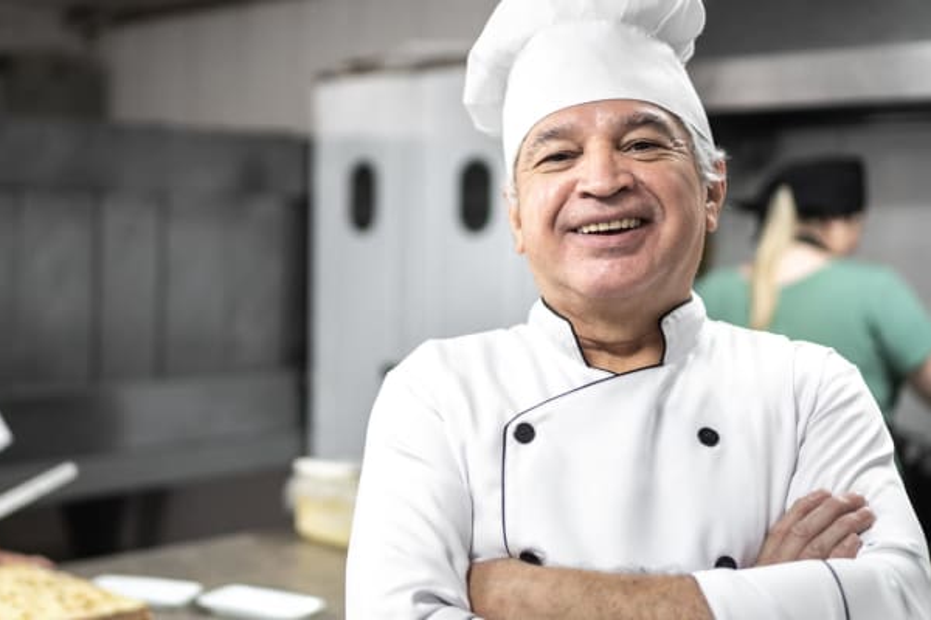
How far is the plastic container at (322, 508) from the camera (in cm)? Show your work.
Edges: (323, 458), (323, 545)
Actual size ≈ 13.6 cm
Apparent size = 545 - 458 = 87 px
Focal length ≈ 1370 px
Distance = focal length × actual size / apparent size = 1370 × 13.6 / 87 = 214.2 cm
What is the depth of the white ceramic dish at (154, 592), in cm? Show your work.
Edges: (92, 580), (203, 592)
Actual size ≈ 15.2 cm
Apparent size = √((203 - 92)² + (592 - 580)²) = 112 px
Distance = focal length × actual size / apparent size = 1370 × 15.2 / 112 = 185.9 cm
